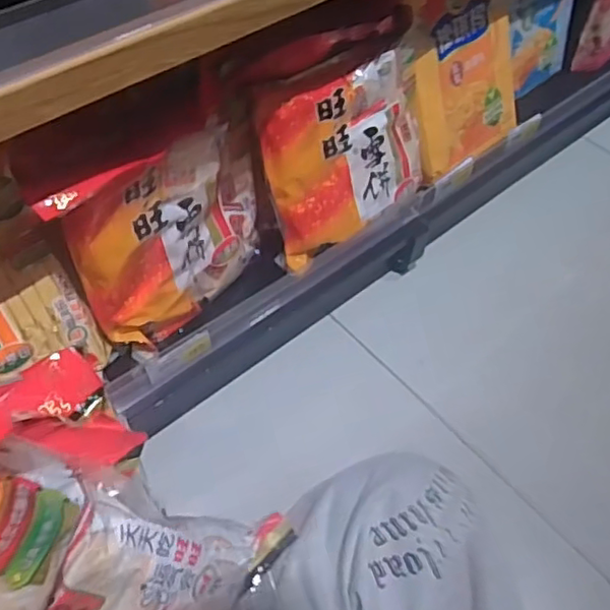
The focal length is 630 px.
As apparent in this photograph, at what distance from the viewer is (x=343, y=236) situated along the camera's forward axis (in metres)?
0.75

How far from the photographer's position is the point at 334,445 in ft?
2.55

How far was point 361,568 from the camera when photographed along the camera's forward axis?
46.0 cm

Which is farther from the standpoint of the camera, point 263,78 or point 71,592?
point 263,78

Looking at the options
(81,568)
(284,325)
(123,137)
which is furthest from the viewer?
(284,325)

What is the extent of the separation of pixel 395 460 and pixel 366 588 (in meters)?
0.10

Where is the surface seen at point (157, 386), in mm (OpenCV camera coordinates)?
(-156, 86, 669)

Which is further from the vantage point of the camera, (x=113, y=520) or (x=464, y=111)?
(x=464, y=111)

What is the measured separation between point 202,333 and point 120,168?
21.0 centimetres

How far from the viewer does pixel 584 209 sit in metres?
1.06

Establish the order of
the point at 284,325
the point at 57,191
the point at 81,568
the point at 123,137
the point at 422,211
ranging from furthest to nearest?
1. the point at 422,211
2. the point at 284,325
3. the point at 123,137
4. the point at 57,191
5. the point at 81,568

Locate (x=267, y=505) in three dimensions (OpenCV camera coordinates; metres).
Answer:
(-0.043, 0.233, 0.733)

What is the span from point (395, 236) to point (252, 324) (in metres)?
0.24

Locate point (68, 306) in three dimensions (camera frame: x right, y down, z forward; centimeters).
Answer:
(-23.3, 0.2, 62.5)

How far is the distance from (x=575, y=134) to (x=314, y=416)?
26.11 inches

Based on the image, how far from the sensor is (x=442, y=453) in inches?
29.78

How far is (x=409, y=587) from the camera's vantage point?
458mm

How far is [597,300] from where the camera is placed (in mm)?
1026

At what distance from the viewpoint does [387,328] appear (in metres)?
0.85

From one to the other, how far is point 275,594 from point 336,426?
319 millimetres

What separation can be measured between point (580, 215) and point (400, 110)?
18.62 inches

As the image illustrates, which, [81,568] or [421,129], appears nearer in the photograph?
[81,568]

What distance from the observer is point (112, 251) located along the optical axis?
0.59 metres
